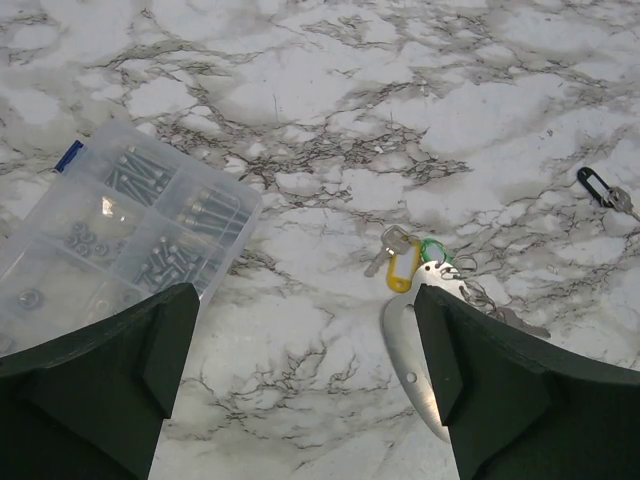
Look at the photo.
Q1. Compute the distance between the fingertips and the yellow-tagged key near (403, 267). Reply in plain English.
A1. The yellow-tagged key near (403, 267) is located 199mm from the end effector's fingertips.

